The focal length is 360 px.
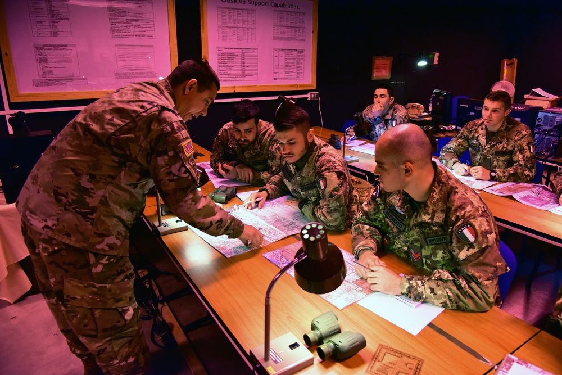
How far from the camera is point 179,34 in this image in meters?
3.45

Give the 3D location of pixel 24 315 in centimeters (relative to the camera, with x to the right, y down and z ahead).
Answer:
(-177, 89, 248)

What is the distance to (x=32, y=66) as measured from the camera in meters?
2.86

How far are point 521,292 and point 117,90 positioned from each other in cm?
286

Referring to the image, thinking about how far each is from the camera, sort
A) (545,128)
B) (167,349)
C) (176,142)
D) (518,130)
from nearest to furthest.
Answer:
(176,142)
(167,349)
(518,130)
(545,128)

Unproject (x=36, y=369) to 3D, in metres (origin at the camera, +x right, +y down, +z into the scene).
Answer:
(-1.39, 1.03, 2.04)

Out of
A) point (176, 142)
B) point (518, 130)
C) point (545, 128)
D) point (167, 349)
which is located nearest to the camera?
point (176, 142)

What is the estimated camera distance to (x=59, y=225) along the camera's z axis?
121 centimetres

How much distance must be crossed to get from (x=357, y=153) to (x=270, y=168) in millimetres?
1144

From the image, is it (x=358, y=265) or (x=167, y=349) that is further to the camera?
(x=167, y=349)

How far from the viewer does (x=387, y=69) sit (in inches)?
200

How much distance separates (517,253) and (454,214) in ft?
7.28

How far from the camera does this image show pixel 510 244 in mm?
3158

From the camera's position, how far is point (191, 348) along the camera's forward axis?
218 cm

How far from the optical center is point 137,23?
3.19m

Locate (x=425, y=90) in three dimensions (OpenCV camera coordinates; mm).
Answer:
(2271, -1523, 5652)

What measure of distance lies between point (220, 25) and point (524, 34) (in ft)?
20.4

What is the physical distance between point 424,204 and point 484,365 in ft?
1.89

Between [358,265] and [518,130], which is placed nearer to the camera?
[358,265]

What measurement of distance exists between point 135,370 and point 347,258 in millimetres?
989

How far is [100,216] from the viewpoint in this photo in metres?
1.23

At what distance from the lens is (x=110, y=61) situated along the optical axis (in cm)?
315

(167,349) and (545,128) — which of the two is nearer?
(167,349)
